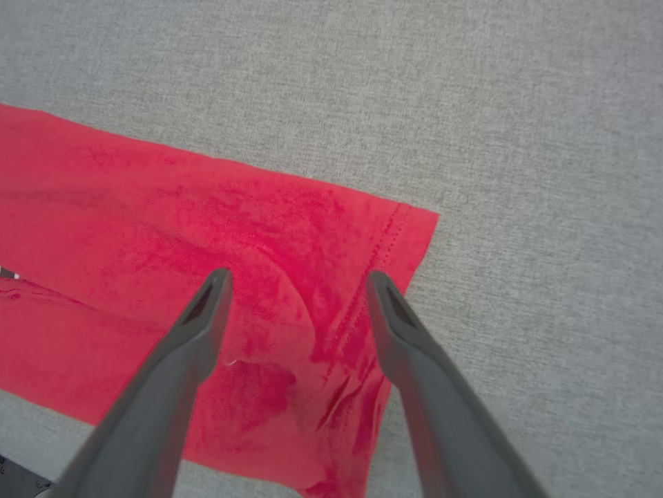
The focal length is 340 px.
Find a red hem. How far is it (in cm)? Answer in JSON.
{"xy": [341, 277], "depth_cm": 14.8}
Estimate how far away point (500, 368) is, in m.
0.136
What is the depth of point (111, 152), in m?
0.179
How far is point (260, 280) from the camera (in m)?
0.153
